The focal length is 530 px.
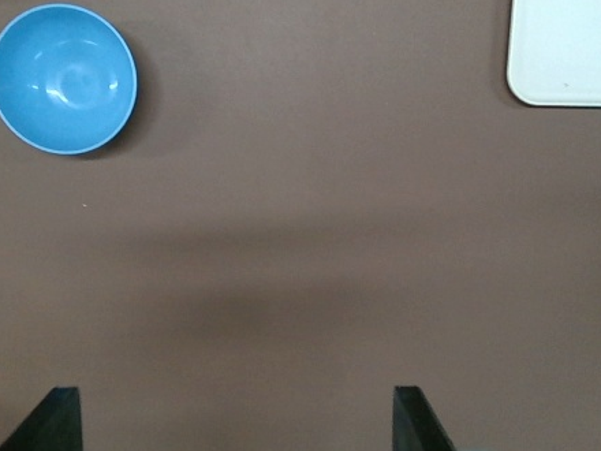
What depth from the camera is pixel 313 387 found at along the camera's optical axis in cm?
59.8

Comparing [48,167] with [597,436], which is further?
[597,436]

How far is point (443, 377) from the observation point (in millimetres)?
607

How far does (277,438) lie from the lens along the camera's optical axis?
609 mm

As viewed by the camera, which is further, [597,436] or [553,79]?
[597,436]

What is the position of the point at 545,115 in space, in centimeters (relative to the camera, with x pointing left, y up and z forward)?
(-25.3, 11.4, 55.3)

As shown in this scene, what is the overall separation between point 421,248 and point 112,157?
337mm

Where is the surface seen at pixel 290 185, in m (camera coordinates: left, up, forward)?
(0.011, 0.042, 0.549)

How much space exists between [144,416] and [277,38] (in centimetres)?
43.3

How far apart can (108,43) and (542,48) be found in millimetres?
429

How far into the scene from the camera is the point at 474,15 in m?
0.526

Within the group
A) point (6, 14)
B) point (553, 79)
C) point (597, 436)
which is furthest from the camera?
point (597, 436)

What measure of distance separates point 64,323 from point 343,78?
0.393 meters

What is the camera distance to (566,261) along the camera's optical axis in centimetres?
58.9

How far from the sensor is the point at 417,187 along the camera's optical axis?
56.0cm

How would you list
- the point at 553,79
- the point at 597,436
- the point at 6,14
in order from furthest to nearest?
1. the point at 597,436
2. the point at 553,79
3. the point at 6,14

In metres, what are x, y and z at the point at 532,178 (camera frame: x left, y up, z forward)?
(-0.243, 0.050, 0.566)

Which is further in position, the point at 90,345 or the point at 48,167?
the point at 90,345

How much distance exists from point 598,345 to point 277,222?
15.18 inches

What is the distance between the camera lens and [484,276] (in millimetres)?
586

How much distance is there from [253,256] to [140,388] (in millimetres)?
197

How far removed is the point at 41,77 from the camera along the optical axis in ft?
1.611

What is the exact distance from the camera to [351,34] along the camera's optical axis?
522mm
